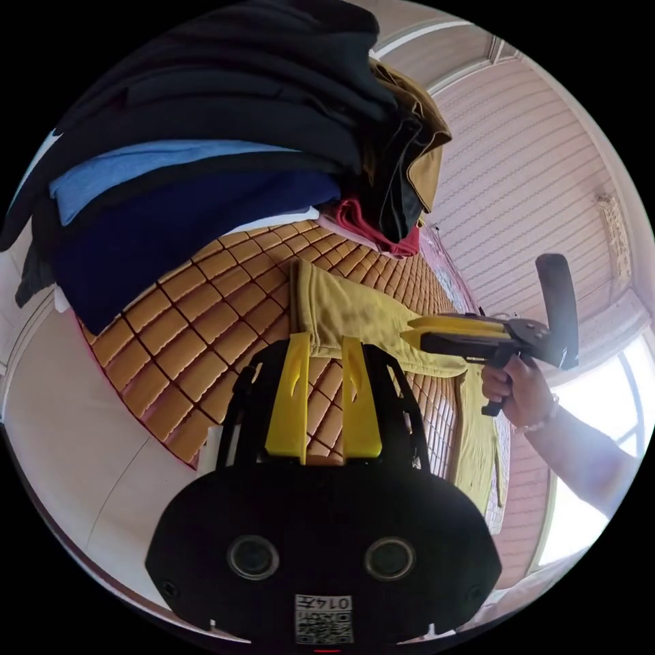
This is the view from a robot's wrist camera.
The distance from the camera to the spot at (x=259, y=282) comes out to 0.21 m.
The estimated depth of the spot at (x=363, y=438) from the camera is 0.07 m.
From where the picture was taken, the spot at (x=241, y=215) is about 0.15 m away.
In terms of distance to the camera, between the spot at (x=227, y=190) and the spot at (x=252, y=241) the larger belongs to the spot at (x=252, y=241).
